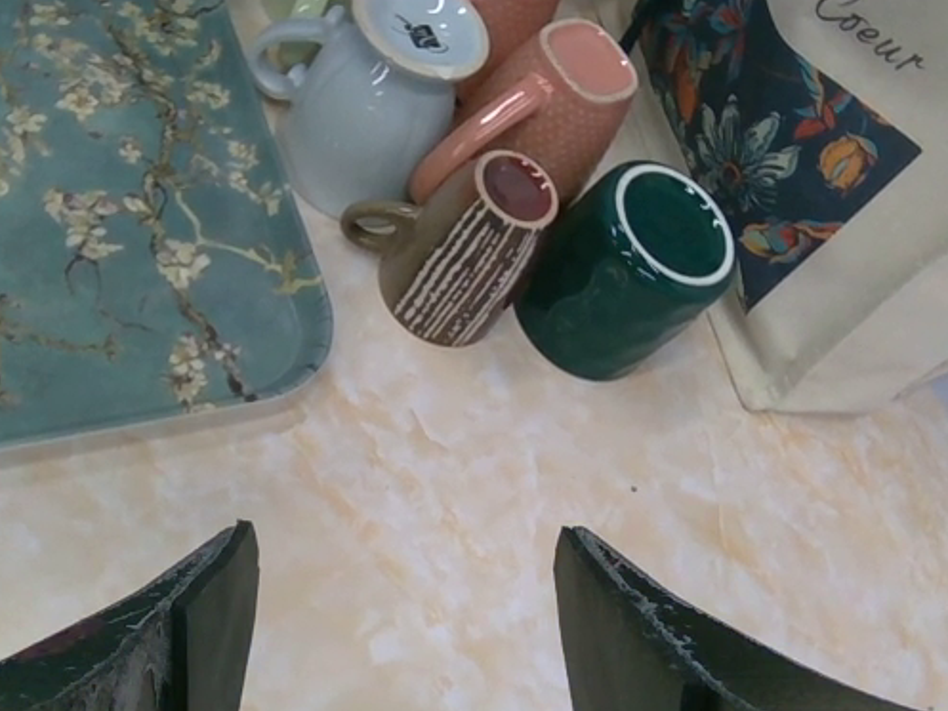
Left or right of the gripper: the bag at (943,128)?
It's right for the bag.
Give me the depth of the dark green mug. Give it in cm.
38.1 cm, roughly.
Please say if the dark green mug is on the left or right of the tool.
Looks like right.
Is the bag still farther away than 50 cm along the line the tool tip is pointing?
No.
